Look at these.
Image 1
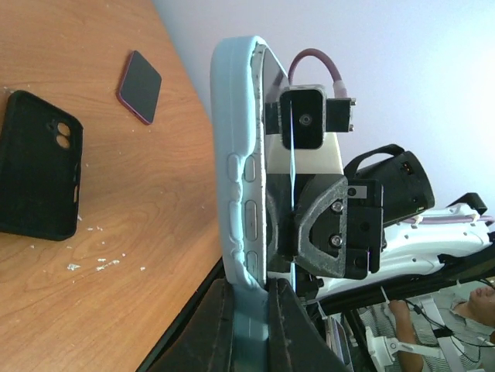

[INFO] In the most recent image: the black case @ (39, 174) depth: 29 centimetres.
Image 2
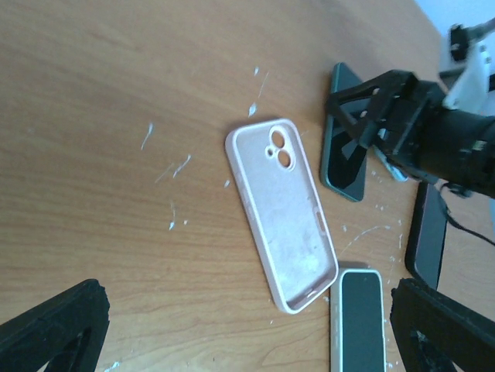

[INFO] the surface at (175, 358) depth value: 18 centimetres.
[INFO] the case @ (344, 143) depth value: 32 centimetres.
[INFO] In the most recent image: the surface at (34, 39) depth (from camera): 16 centimetres.
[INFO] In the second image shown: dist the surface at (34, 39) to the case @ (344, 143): 27 centimetres.
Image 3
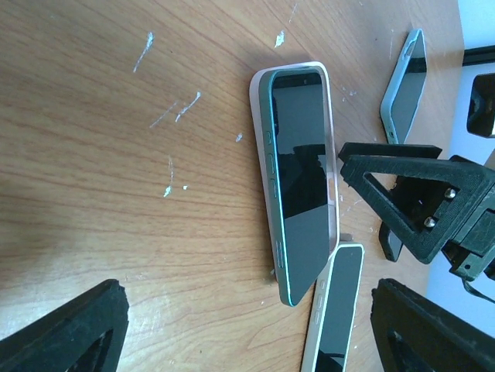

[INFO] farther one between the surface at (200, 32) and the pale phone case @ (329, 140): The pale phone case @ (329, 140).
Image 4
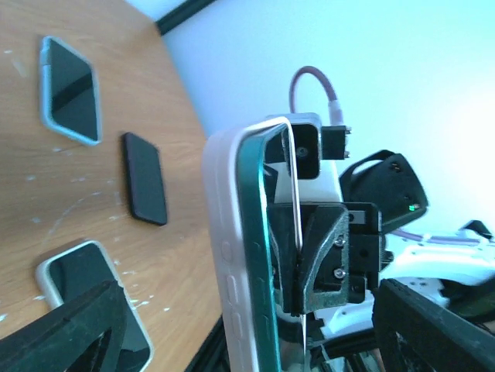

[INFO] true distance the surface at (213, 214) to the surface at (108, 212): 34 centimetres.
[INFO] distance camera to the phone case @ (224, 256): 10 centimetres.
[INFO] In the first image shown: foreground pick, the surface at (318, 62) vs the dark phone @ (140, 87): The dark phone @ (140, 87).
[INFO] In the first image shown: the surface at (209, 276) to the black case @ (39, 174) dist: 30 centimetres.
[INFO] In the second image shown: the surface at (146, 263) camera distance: 18 centimetres.
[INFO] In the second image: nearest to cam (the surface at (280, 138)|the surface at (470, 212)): The surface at (280, 138).
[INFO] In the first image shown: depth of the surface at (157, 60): 62 centimetres.
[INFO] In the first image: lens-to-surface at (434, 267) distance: 45 centimetres.
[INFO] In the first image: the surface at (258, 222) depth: 8 centimetres.
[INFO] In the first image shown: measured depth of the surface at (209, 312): 7 centimetres.
